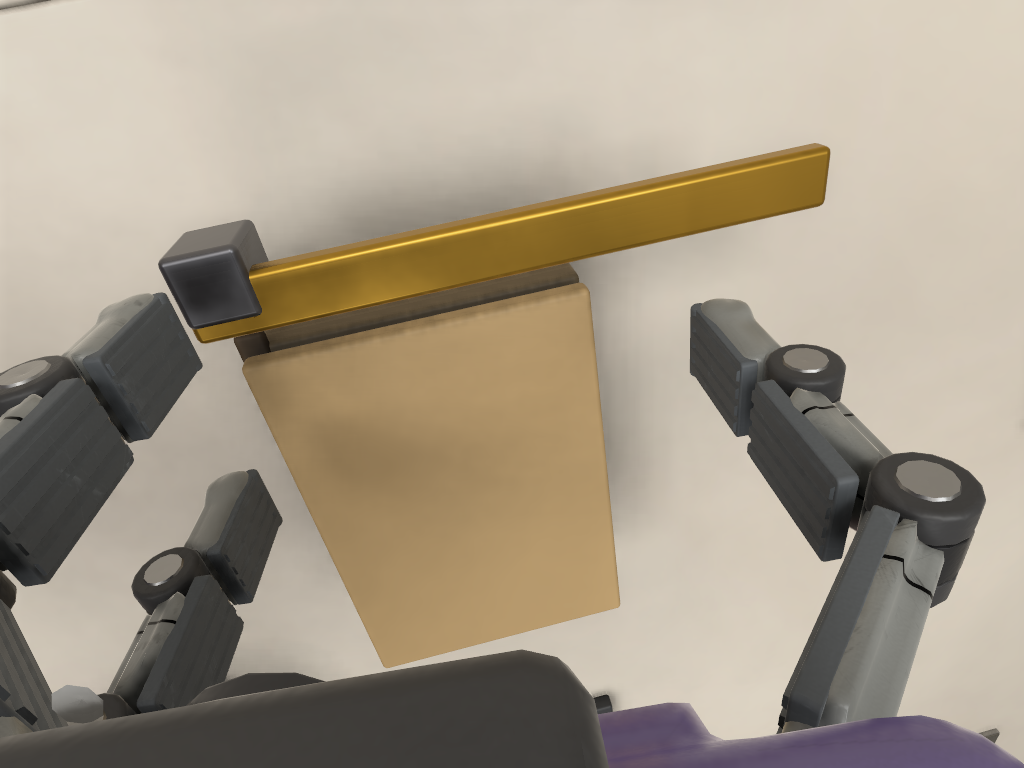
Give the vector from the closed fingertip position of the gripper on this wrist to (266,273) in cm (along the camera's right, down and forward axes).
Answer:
(-5.0, -2.9, 0.2)

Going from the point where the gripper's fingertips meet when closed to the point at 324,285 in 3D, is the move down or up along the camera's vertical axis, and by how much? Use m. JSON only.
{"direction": "up", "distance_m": 0.027}

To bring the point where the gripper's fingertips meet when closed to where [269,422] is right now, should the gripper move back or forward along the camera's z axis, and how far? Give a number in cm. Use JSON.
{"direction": "forward", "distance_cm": 3.9}

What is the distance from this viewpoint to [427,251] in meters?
0.160

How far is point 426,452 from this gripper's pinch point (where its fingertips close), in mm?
63

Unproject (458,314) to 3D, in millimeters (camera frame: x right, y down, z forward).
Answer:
(-17, -22, 188)

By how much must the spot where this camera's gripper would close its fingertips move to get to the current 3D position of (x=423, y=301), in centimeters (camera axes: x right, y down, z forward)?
(-1.6, -2.8, 4.7)

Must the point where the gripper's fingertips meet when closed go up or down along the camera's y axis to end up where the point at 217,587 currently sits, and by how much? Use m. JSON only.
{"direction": "down", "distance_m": 0.046}

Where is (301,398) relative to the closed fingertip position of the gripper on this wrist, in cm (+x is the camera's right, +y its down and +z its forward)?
(-5.3, 0.4, 3.7)

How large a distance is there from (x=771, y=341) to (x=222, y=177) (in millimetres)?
186

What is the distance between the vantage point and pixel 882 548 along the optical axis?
8.4cm

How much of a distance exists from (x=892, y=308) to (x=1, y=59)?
14.14 inches

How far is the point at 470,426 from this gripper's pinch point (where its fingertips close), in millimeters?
56

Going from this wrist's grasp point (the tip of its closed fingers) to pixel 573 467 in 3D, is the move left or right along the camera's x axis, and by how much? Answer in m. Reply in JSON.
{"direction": "right", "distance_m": 0.036}

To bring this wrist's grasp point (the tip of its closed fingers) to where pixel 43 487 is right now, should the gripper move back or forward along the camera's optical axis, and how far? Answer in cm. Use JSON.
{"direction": "back", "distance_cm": 5.9}

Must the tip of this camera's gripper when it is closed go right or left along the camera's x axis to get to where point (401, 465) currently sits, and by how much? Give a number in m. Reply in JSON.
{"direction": "left", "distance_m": 0.025}

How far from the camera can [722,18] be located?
0.211 metres

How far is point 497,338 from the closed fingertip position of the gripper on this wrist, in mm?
42

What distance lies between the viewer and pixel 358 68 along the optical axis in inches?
7.85

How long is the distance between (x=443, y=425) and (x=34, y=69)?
0.545 ft
